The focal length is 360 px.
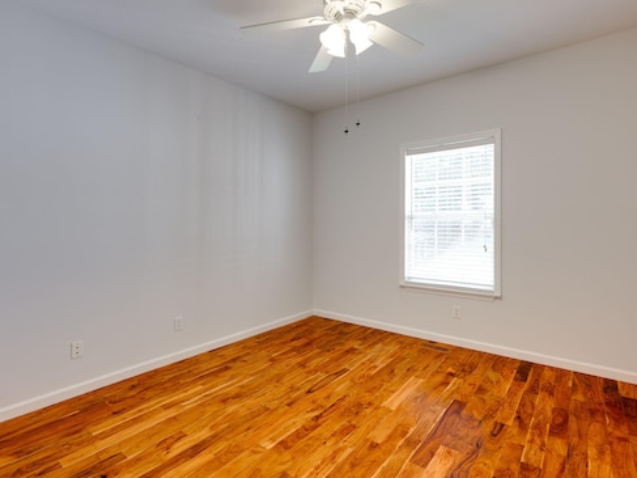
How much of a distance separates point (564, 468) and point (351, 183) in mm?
3169

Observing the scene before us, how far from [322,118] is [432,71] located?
1.57 metres

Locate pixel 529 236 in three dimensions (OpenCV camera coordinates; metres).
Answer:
(1.83, -0.03, 3.13)

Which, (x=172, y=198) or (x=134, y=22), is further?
(x=172, y=198)

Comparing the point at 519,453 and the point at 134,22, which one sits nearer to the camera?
the point at 519,453

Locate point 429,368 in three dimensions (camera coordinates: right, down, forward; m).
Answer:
(0.93, 1.08, 3.01)

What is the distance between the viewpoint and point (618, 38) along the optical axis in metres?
2.70

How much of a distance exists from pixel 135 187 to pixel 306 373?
2041 millimetres

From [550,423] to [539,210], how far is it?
5.55ft

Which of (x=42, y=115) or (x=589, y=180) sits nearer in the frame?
(x=42, y=115)

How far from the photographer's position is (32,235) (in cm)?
232

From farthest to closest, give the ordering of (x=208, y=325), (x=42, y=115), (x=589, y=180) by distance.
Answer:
1. (x=208, y=325)
2. (x=589, y=180)
3. (x=42, y=115)

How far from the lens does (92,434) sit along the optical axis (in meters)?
2.08

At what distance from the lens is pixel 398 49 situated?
228 centimetres

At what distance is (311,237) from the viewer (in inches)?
184

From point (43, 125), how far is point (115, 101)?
1.81 ft

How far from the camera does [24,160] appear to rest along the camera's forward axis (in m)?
2.28

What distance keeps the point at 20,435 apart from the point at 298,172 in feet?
11.3

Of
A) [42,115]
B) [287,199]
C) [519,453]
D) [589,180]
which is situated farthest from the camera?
[287,199]

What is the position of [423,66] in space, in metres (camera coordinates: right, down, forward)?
(0.94, -1.56, 3.22)

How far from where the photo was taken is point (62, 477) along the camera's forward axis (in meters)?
1.72

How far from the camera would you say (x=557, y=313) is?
302 centimetres

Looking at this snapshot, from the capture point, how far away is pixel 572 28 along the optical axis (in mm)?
2623
